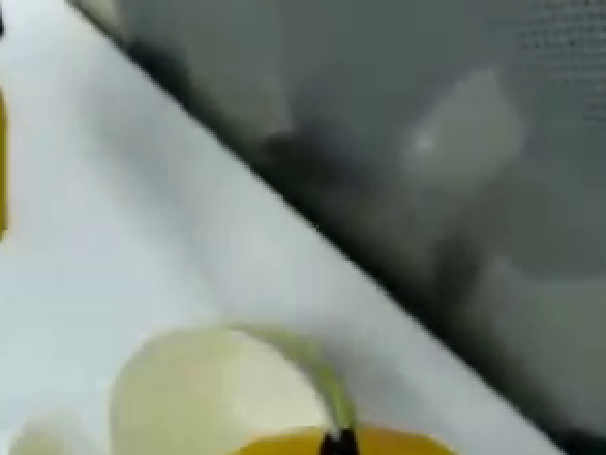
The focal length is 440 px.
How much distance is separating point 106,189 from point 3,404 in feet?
0.55

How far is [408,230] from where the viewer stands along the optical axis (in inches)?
8.21

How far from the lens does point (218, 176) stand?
0.753 ft

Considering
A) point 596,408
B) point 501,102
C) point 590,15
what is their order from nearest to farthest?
1. point 590,15
2. point 501,102
3. point 596,408

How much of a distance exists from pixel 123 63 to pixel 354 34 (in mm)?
166

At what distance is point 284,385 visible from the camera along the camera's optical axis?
0.349ft

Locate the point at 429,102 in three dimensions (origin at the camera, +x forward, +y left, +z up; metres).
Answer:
(0.159, -0.048, 0.048)

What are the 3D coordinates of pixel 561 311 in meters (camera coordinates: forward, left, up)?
(0.166, -0.112, -0.036)

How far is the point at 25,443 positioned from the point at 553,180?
327 millimetres

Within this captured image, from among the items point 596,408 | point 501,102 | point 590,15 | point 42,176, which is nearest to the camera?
point 590,15

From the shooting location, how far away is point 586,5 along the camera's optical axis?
0.314ft

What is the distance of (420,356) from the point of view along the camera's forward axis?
0.658 ft

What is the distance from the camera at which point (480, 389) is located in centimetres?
19.3

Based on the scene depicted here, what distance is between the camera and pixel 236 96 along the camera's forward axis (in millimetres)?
231

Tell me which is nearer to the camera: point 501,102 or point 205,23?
point 501,102

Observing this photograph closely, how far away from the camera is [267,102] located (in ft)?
0.72

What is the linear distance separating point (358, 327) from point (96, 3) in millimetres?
275

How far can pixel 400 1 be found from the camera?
13.9 cm

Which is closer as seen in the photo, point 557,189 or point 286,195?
point 557,189

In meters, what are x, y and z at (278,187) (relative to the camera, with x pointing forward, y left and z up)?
(0.241, 0.014, 0.022)

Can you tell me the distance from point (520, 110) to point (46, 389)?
288 mm

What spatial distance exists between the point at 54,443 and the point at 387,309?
0.723 ft

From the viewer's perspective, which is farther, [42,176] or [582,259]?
[42,176]
